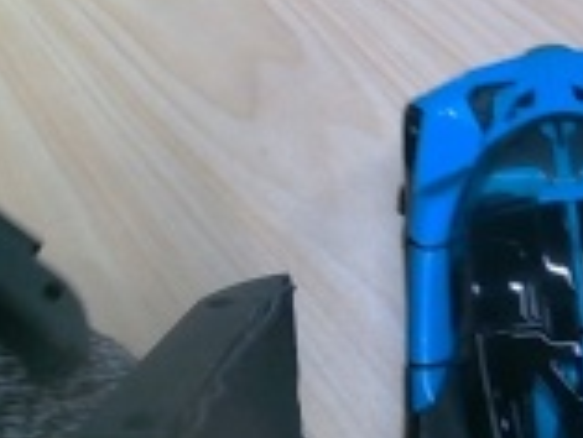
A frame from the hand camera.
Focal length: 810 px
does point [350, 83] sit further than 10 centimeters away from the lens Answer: yes
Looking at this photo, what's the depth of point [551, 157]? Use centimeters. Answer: About 15.5 centimeters.
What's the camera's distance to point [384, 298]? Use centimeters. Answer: Depth: 17.7 centimeters.
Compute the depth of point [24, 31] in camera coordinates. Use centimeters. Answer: That's 28.3 centimeters.
